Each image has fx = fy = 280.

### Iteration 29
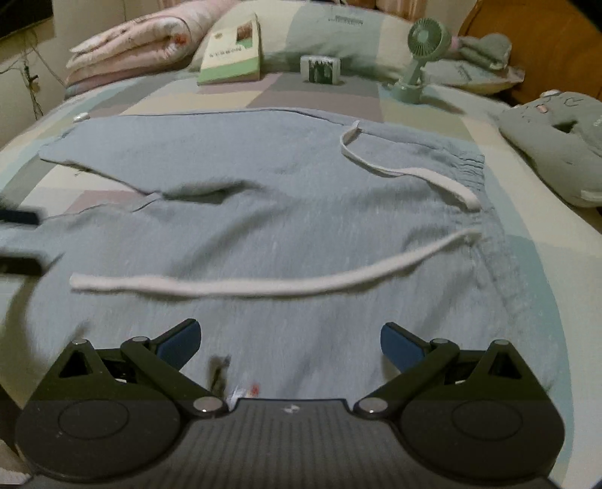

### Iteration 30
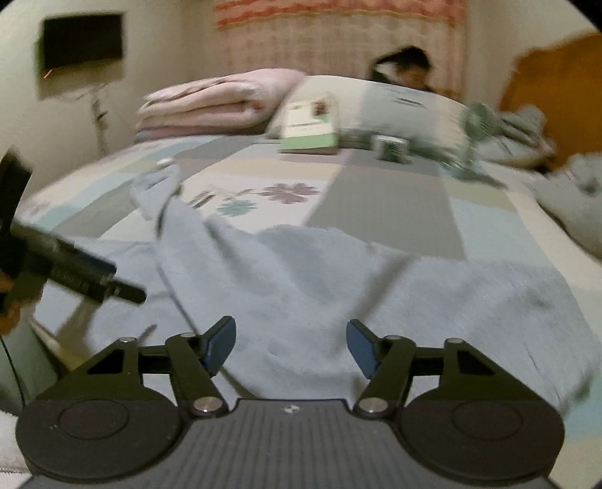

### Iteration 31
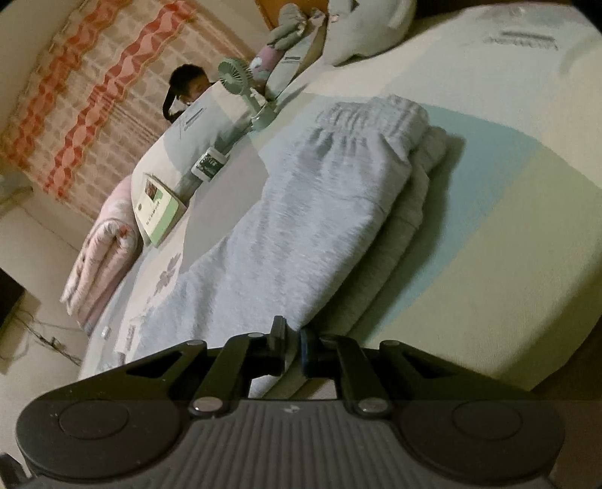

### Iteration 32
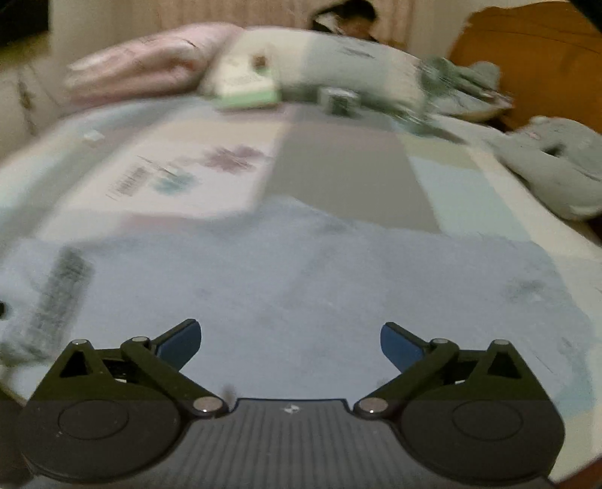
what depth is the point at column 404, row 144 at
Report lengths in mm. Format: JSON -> {"value_mm": 511}
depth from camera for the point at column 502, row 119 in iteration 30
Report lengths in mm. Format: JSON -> {"value_mm": 741}
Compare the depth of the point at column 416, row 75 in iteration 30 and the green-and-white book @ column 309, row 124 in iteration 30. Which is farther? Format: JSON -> {"value": "point at column 416, row 75 in iteration 30"}
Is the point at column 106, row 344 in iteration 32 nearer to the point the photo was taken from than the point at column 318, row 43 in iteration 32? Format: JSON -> {"value": true}
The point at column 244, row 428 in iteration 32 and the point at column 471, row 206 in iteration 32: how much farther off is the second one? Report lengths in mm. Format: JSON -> {"value_mm": 315}
